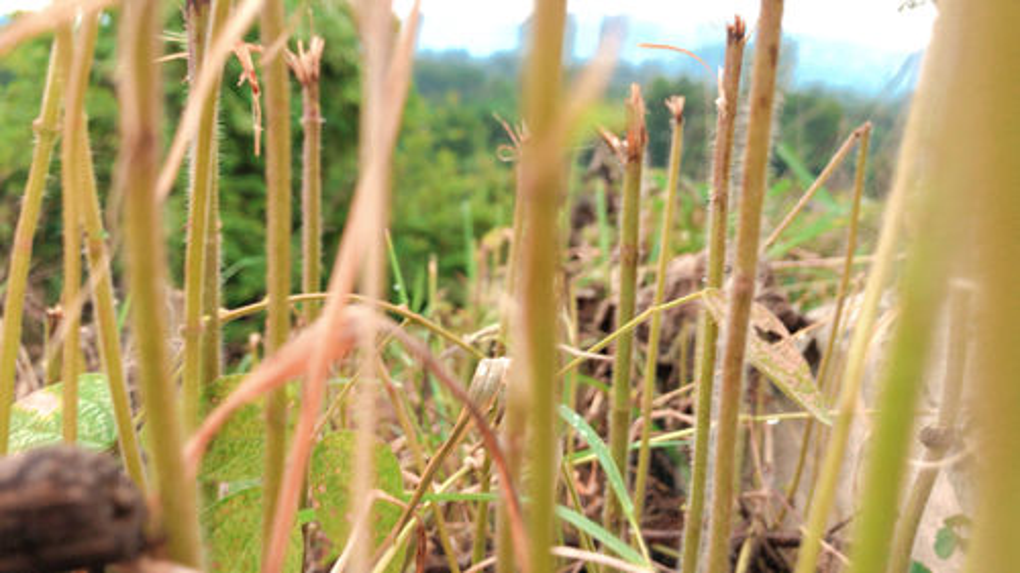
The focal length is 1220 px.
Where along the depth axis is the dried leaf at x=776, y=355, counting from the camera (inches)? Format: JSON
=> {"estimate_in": 21.7}
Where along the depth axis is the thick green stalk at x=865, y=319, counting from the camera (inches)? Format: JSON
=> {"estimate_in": 17.7}
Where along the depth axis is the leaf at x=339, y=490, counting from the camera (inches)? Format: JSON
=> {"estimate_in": 23.8}
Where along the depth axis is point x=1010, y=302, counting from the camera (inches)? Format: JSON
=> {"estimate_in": 13.2}
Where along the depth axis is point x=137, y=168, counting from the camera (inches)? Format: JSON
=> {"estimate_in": 14.6}
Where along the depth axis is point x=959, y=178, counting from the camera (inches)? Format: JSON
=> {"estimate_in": 13.3}
